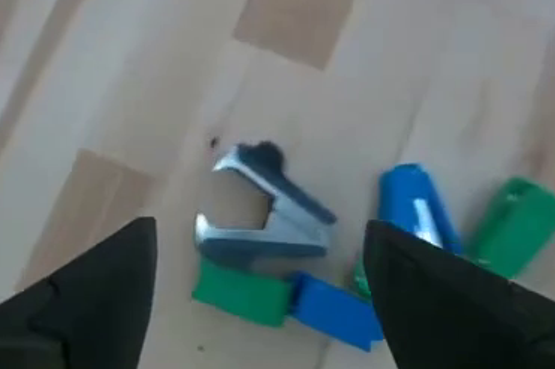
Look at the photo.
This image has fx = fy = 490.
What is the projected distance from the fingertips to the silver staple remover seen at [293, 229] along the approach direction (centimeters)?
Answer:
7.7
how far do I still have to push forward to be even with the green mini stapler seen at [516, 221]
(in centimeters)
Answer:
6.5
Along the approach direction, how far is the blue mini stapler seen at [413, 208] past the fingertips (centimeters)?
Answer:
7.6
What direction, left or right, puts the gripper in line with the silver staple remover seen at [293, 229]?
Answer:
right
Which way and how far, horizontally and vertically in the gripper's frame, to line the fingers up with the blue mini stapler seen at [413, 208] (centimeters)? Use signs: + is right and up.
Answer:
6.6, -3.1
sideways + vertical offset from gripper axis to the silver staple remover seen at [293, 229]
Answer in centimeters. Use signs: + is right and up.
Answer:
2.0, -4.1
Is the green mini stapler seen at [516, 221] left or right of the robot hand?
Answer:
right
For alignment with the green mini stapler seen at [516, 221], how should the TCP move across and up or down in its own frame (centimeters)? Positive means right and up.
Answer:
10.1, -3.1
